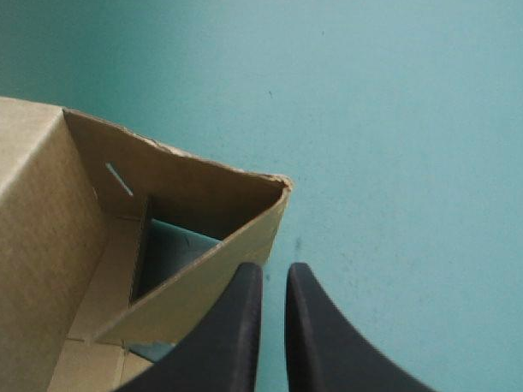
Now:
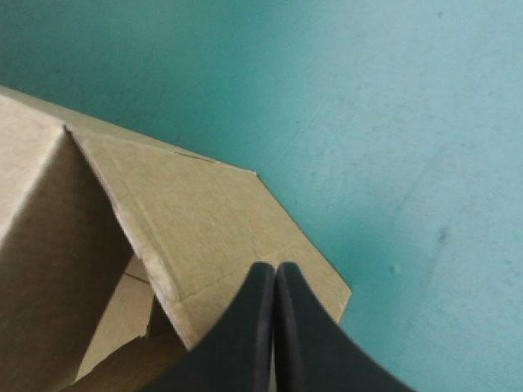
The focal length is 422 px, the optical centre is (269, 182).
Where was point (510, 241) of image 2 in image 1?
[341, 239]
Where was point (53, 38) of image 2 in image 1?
out of view
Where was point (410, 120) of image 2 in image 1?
[262, 167]
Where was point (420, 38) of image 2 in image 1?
[258, 113]
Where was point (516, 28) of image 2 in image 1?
[316, 104]
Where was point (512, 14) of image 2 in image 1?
[312, 96]
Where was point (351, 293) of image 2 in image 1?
hidden
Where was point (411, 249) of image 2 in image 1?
[279, 258]
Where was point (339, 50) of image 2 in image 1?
[204, 124]
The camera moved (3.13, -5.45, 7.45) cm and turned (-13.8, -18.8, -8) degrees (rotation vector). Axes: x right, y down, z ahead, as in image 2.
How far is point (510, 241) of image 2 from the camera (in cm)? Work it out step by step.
Same point in image 1: (341, 239)
Lens distortion: small
Without the rotation = (341, 239) rotated by (13.8, 18.8, 8) degrees = (494, 158)
Parallax in y = 158 - 241 = -83 px
Pixels from centre = 158 - 182 = -24 px
Depth = (focal length · move down - pixels from centre · move ahead) / parallax = (422 · (-5.45) - (-24) · 7.45) / (-83) = (-2299.9 - (-178.8)) / (-83) = -2121.1 / (-83) = 25.6 cm
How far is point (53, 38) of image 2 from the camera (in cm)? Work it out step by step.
Same point in image 1: out of view, so can't triangulate
Depth ≈ 34.1 cm
